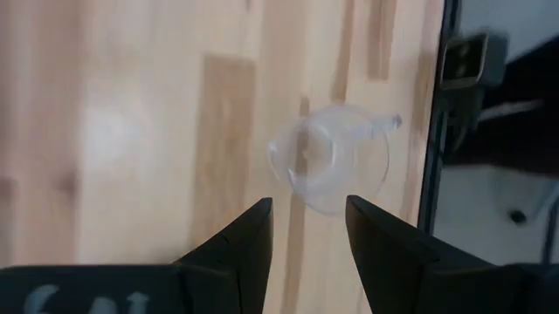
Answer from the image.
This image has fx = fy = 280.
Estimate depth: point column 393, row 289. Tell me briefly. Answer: Point column 393, row 289 sits 7 centimeters from the camera.
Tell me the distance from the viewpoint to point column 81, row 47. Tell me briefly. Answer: The z-distance from the camera to point column 81, row 47 is 22 centimeters.
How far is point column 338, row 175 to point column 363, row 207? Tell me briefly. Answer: The Euclidean distance from point column 338, row 175 to point column 363, row 207 measures 19 centimeters.
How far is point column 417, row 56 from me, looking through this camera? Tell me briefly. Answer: Along the camera's viewing axis, point column 417, row 56 is 29 centimeters out.
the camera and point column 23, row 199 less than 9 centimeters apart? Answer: No.
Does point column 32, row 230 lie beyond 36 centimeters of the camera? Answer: No.
